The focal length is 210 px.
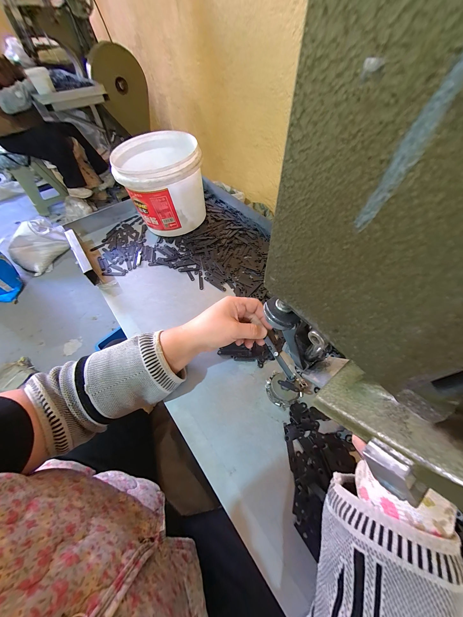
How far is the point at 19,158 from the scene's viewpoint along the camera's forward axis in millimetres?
1660

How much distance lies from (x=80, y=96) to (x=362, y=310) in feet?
6.20

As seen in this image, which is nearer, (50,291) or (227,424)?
(227,424)

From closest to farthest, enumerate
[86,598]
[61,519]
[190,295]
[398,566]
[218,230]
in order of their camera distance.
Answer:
[398,566] < [86,598] < [61,519] < [190,295] < [218,230]

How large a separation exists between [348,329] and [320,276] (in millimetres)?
26

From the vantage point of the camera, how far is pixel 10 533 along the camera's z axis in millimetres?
157

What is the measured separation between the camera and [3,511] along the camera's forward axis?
0.534ft

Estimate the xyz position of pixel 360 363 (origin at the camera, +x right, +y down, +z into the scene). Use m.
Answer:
(0.058, 0.025, 0.093)

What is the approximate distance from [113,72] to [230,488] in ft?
7.33

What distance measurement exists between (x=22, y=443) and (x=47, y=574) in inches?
6.97

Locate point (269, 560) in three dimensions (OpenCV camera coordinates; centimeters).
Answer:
(4.0, 26.9, 22.1)

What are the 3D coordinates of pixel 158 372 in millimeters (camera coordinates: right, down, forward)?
(-95, 84, 272)

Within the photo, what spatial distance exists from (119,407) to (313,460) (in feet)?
0.86

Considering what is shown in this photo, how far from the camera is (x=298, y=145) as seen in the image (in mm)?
62

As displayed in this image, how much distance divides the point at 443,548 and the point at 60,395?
384 mm

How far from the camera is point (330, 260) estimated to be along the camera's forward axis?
0.250 ft

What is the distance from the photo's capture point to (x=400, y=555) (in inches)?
5.46

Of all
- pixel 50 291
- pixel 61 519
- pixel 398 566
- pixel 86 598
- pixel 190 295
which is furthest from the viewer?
pixel 50 291

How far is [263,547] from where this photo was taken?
0.741ft

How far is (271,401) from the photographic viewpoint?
0.31m

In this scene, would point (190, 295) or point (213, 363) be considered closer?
point (213, 363)

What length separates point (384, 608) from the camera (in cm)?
13.8

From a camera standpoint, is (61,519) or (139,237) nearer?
(61,519)
